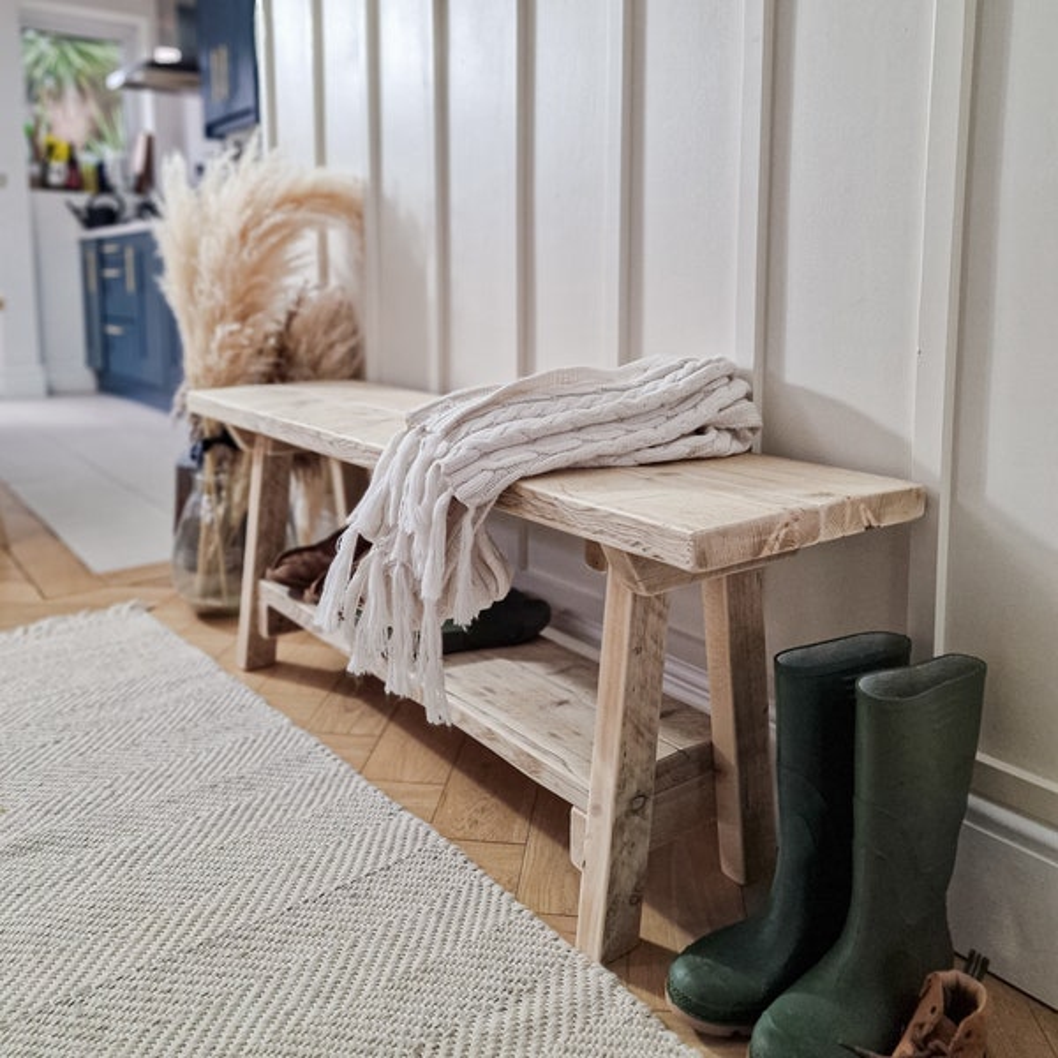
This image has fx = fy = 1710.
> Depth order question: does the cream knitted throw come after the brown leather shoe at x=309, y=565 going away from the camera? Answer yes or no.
No
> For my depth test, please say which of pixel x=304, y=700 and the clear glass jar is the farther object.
The clear glass jar
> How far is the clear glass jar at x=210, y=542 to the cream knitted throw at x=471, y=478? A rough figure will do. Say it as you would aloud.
One hundred fifty-four centimetres
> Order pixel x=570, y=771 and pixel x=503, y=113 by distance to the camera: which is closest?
Pixel x=570, y=771
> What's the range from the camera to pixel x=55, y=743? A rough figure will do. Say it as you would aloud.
Two hundred ninety-six centimetres
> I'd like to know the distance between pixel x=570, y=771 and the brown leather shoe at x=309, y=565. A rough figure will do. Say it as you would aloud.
One hundred one centimetres
